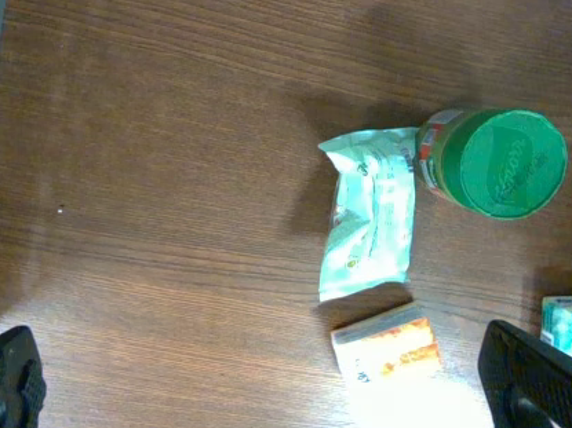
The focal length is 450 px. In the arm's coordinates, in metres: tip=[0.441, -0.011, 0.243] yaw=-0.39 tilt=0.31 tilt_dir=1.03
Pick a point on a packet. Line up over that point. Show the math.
Packet: at (370, 154)
Where the gripper would land: (246, 186)
Gap right in the image ≈ 0.081 m
Gap up in the image ≈ 0.028 m
Image right, in the arm's axes = (cos(yaw), sin(yaw)) = (cos(-0.39), sin(-0.39)) = (0.925, -0.380)
Image up, in the arm's axes = (-sin(yaw), cos(yaw)) = (0.380, 0.925)
Move = gap right × image right + gap up × image up = 0.081 × (0.925, -0.380) + 0.028 × (0.380, 0.925) = (0.086, -0.005) m
New position = tip + move = (0.441, -0.011) + (0.086, -0.005) = (0.527, -0.016) m
Length of the move = √(0.086² + (-0.005)²) = 0.086 m
Lined up before moving (within 0.02 m)? 0.086 ≥ 0.02, so no
